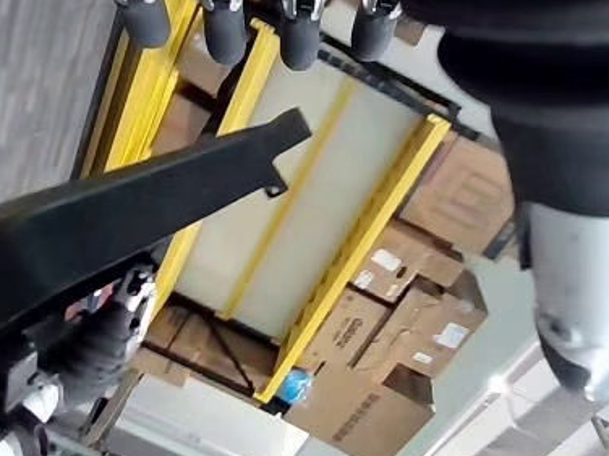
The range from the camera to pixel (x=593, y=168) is 2.7 inches.
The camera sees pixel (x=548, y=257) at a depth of 3.6 inches.
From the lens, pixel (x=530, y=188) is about 3.2 inches away.
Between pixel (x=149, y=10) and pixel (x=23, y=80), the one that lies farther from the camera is pixel (x=23, y=80).
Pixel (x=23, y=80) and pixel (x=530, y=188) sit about 70.1 inches from each other.
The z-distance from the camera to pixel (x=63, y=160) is 81.9 inches.
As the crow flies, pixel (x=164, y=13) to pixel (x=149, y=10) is 0.3 inches.
